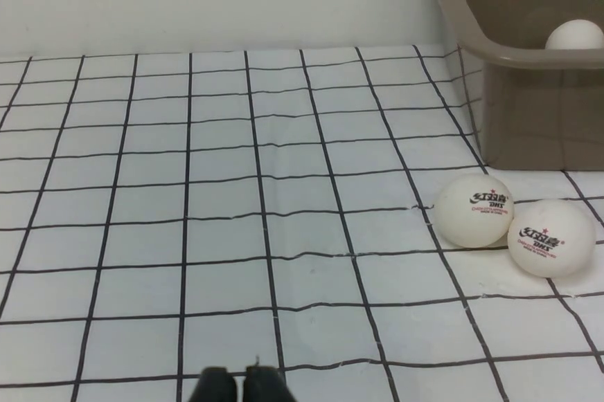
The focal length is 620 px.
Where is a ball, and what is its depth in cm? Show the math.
Position in the image: (473, 205)
Edges: (434, 210), (512, 210)
Size in pixels = 512 − 434 = 78 px
Actual size ≈ 3.9 cm
Distance from the camera = focal length × actual size / size in pixels = 620 × 3.9 / 78 = 31.0 cm
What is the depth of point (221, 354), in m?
0.293
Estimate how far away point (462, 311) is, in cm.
30.8
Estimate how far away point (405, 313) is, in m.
0.308
